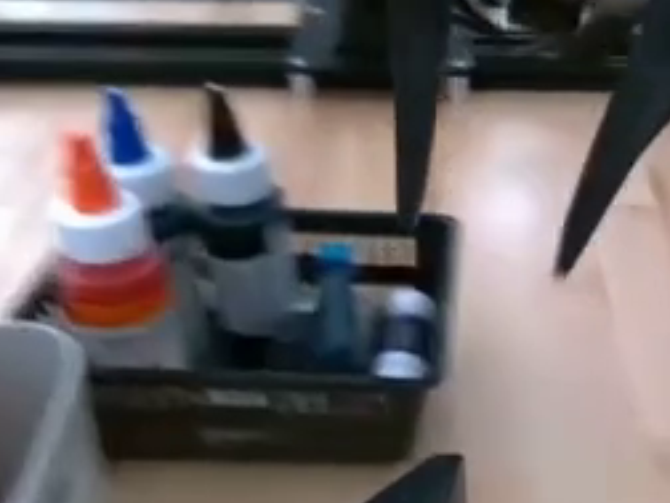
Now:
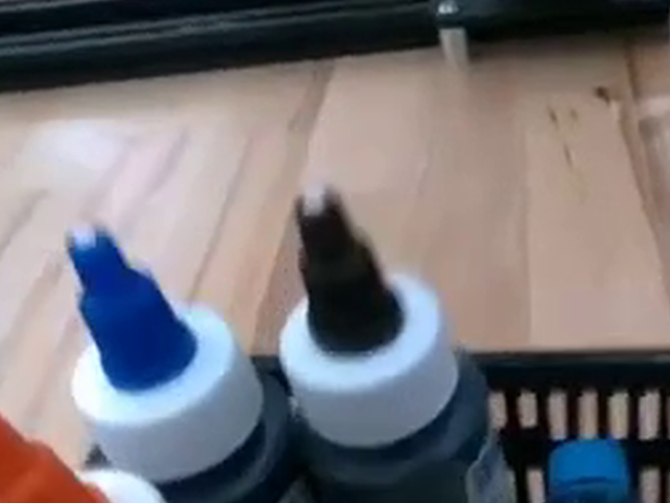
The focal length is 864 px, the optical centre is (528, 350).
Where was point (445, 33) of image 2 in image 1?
[295, 77]
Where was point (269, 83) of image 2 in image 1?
[166, 98]
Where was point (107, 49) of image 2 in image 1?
[44, 62]
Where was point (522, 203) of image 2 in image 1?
[334, 181]
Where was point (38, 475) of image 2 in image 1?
[91, 166]
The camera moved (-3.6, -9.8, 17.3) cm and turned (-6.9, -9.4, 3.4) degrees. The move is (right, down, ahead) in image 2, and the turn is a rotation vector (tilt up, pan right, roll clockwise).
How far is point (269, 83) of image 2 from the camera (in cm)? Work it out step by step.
Same point in image 1: (166, 98)
Lens distortion: small
With the camera's turn undone = (166, 98) rotated by (6.9, 9.4, -3.4) degrees = (295, 16)
Parallax in y = 16 - 83 = -67 px
Pixels from centre = 16 - 350 = -334 px
Depth = (focal length * move down - pixels from centre * move ahead) / parallax = (864 * (-9.8) - (-334) * 17.3) / (-67) = (-8467.2 - (-5778.2)) / (-67) = -2689 / (-67) = 40.1 cm
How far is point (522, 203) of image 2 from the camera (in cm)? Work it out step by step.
Same point in image 1: (334, 181)
Lens distortion: small
With the camera's turn undone = (334, 181) rotated by (6.9, 9.4, -3.4) degrees = (463, 83)
Parallax in y = 83 - 203 = -120 px
Pixels from centre = 83 - 350 = -267 px
Depth = (focal length * move down - pixels from centre * move ahead) / parallax = (864 * (-9.8) - (-267) * 17.3) / (-120) = (-8467.2 - (-4619.1)) / (-120) = -3848.1 / (-120) = 32.1 cm
